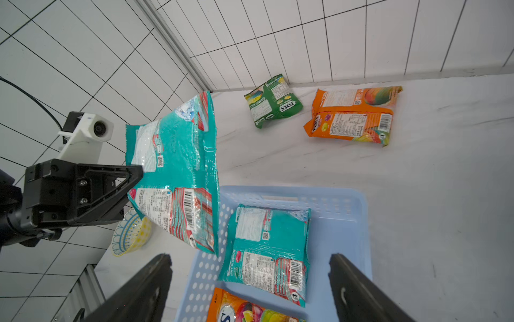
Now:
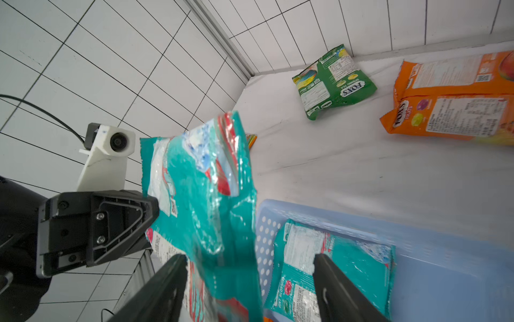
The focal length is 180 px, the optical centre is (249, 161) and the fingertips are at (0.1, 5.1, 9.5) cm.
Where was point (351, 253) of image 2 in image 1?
[283, 218]
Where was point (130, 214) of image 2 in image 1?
[108, 186]
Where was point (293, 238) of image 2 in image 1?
[242, 217]
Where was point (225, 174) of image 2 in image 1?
[201, 119]
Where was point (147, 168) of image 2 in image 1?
[131, 146]
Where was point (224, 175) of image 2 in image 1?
[201, 120]
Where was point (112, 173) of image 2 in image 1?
[88, 155]
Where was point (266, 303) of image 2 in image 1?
[220, 276]
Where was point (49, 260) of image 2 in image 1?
[36, 213]
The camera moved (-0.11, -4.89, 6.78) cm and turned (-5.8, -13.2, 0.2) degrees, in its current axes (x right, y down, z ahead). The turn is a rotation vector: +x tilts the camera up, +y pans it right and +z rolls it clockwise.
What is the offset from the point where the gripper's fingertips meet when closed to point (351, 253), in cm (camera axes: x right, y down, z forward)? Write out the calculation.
Same point in image 1: (283, 218)
Lens distortion: small
Without the rotation = (283, 218) rotated by (5.8, 13.2, -0.2) degrees = (327, 202)
Parallax in y = 202 - 253 = -51 px
Pixels from centre = 202 - 161 = 41 px
Depth = (focal length * move down - pixels from centre * move ahead) / parallax = (180 * (-4.89) - 41 * 6.78) / (-51) = (-880.2 - 277.98) / (-51) = -1158.18 / (-51) = 22.7 cm
Right of the camera ≈ 12.9 cm
Down from the camera ≈ 10.9 cm
Offset = (right, down, depth) - fingertips = (12.9, 10.9, 22.7) - (0.1, 5.1, 9.5) = (12.8, 5.8, 13.2) cm
Would closing now pinch that exact spot? no
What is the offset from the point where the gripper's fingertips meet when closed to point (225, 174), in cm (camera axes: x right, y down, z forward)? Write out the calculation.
Same point in image 1: (201, 119)
Lens distortion: small, but non-square pixels can throw off triangulation
Depth ≈ 8.1 cm
Right of the camera = (x - centre x) * depth / focal length = (225 - 249) * 8.1 / 180 = -1.1 cm
Down from the camera = (y - centre y) * depth / focal length = (174 - 161) * 8.1 / 180 = 0.6 cm
Offset = (right, down, depth) - fingertips = (-1.1, 0.6, 8.1) - (0.1, 5.1, 9.5) = (-1.2, -4.5, -1.4) cm
Would closing now pinch that exact spot? no
